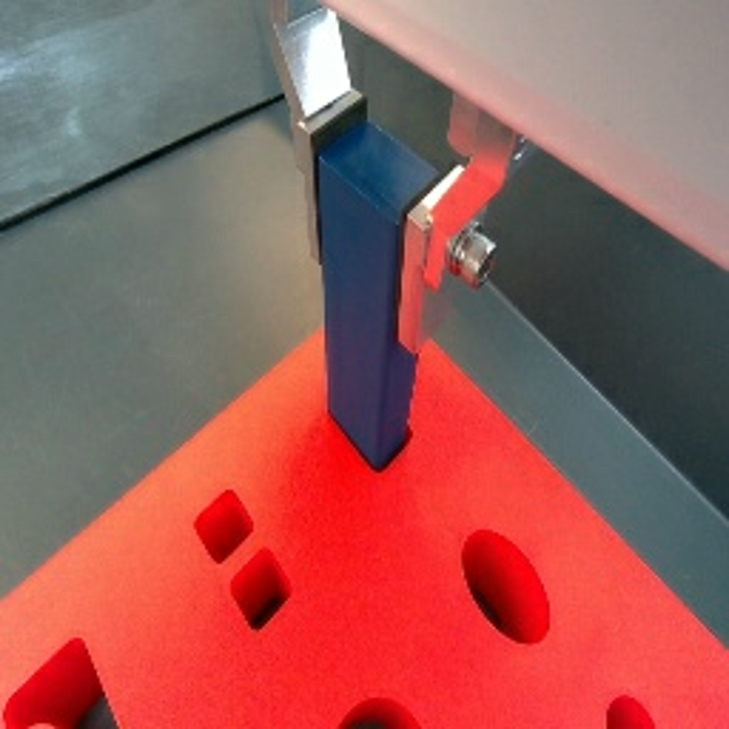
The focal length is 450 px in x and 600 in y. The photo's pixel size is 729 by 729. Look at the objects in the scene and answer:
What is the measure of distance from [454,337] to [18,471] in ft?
0.84

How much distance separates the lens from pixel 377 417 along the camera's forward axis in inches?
6.77

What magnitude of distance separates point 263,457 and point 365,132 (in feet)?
0.36

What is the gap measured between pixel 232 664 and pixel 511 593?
0.378 feet

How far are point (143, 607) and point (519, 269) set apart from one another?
10.12 inches

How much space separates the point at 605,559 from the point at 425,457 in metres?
0.08

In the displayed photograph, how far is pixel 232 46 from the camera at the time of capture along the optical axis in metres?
0.38

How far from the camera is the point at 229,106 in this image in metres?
0.38

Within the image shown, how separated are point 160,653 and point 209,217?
0.24 metres

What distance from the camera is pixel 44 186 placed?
31.7 centimetres

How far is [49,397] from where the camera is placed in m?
0.25

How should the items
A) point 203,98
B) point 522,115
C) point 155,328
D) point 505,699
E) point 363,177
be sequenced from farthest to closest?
point 203,98, point 155,328, point 505,699, point 363,177, point 522,115

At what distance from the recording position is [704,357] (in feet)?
0.76

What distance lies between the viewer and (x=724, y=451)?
235 millimetres

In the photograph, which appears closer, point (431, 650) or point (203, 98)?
point (431, 650)

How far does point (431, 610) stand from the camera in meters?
0.17

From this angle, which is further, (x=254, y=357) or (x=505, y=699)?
(x=254, y=357)

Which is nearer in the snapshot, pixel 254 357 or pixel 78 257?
pixel 254 357

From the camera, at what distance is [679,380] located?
243 mm

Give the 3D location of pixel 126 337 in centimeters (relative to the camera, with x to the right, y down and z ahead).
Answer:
(-14.3, -1.3, 27.5)

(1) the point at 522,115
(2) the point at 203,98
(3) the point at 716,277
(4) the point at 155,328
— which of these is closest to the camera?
(1) the point at 522,115

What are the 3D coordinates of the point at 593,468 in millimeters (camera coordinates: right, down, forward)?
(136, 45, 253)

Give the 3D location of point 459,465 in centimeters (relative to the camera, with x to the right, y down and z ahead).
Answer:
(4.5, 3.3, 19.3)
